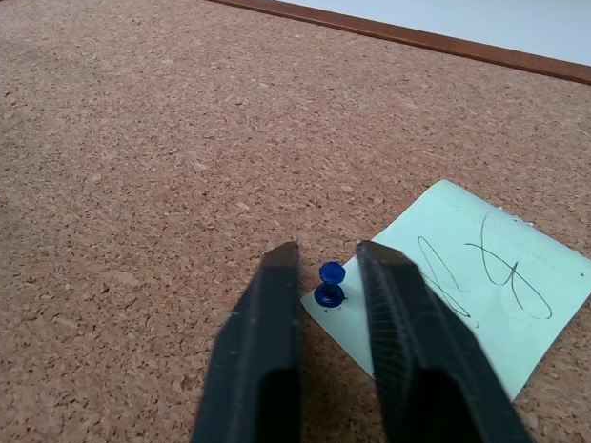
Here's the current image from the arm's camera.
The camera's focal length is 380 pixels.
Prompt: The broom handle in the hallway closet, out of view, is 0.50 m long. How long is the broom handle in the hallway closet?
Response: 0.50 m

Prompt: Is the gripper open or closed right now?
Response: It's open

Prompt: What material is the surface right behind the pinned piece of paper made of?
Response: Cork

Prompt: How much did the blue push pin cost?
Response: The photo can't show what the pin cost.

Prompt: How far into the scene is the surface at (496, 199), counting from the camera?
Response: Somewhere near 129 mm.

